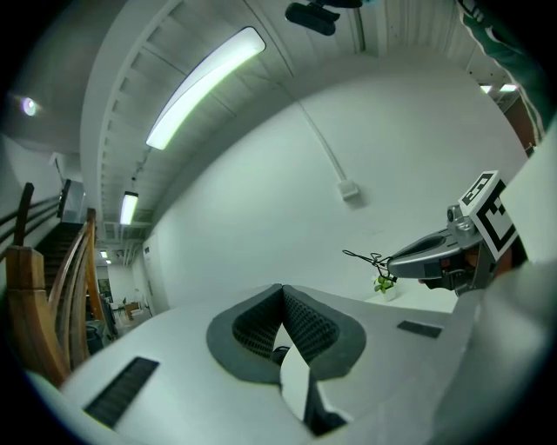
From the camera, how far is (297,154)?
32.06 inches

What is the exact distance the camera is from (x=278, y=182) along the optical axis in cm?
86.5

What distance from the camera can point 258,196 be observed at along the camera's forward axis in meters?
0.928

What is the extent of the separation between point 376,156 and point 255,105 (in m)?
1.182

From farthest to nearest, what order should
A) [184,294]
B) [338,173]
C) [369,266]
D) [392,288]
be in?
[184,294] > [338,173] > [369,266] > [392,288]

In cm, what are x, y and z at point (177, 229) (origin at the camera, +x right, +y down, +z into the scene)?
(-136.6, 11.2, 149.9)

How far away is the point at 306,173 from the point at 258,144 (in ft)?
1.643

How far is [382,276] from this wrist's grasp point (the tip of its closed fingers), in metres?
0.614

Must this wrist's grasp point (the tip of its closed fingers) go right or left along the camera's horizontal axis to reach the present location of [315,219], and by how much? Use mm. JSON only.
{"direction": "right", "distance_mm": 193}

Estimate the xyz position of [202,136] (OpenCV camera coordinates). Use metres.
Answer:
(-0.917, -0.998, 1.258)

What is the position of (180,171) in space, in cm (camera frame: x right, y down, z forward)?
(-147.5, -74.0, 160.7)

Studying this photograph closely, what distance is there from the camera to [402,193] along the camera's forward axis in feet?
1.755

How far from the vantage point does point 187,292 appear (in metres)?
1.355

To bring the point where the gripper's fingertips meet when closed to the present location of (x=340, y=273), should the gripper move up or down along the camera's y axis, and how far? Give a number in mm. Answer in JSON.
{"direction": "down", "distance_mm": 232}

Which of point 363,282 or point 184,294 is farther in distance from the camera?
point 184,294

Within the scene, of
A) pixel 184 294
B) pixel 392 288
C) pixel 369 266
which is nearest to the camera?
pixel 392 288

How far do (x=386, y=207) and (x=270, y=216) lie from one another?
691 mm

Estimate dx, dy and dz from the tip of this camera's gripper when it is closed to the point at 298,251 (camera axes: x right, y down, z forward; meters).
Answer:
(0.098, 0.128, 0.665)

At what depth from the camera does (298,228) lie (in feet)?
2.577

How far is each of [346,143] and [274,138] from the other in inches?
20.59

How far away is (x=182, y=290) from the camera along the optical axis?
1420mm

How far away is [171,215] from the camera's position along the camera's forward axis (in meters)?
1.623

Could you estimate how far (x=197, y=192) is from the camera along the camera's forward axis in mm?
1309

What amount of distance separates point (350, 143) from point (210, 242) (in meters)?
1.358

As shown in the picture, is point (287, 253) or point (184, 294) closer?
point (287, 253)

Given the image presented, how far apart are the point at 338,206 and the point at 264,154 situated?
0.667 meters

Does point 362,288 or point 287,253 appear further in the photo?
point 287,253
